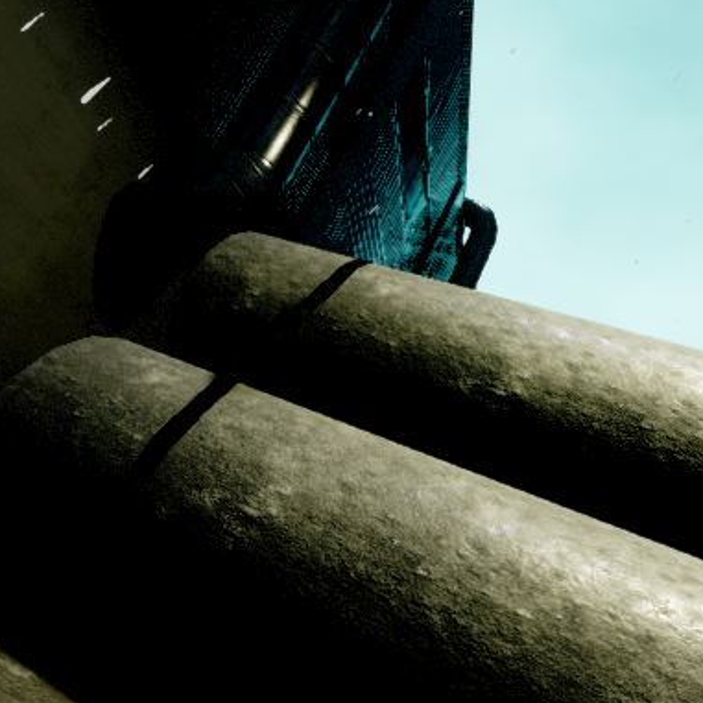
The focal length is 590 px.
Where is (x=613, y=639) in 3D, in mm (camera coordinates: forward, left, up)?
(2412, -1039, -1166)

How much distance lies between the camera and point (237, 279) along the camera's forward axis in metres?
4.77

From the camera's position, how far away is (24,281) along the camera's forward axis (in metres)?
5.77

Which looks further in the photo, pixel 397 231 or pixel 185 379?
pixel 397 231

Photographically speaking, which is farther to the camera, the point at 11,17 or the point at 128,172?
the point at 128,172

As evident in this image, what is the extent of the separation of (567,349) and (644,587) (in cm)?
184

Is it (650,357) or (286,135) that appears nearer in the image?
(650,357)

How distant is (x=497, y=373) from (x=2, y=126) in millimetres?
4736

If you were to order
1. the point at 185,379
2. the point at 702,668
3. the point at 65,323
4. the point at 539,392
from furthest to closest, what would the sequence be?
the point at 65,323
the point at 539,392
the point at 185,379
the point at 702,668

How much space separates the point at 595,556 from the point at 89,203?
589 cm

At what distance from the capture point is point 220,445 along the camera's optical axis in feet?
10.1

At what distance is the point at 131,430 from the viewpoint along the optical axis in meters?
3.13

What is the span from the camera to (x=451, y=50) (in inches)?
634

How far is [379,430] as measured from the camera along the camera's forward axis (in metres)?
4.17

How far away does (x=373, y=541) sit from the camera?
2.69 m

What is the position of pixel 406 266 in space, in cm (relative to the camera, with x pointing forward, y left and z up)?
(1862, -158, 250)

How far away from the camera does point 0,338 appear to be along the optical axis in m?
5.67

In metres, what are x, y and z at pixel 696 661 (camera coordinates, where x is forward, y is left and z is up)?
(2.37, -1.33, -1.22)

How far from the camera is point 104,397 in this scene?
3327mm

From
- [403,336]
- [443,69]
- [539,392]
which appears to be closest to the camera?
[539,392]

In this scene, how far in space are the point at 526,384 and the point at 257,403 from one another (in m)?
1.76

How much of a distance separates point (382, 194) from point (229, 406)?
12.1 metres

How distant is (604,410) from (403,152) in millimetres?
12823
